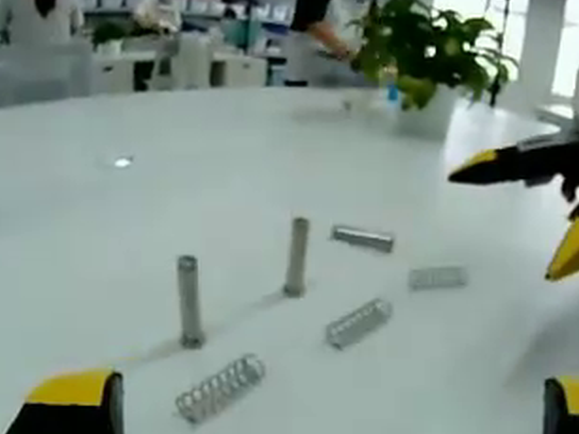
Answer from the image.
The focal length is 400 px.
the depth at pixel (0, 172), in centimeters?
roughly 44.7 cm
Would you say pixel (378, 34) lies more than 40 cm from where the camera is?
yes
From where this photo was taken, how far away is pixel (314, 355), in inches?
roughly 9.2 in
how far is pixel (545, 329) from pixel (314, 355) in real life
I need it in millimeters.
roughly 183 mm
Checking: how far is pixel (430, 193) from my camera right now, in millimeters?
roughly 519 mm
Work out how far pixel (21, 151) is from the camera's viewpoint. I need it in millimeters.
roughly 530 mm
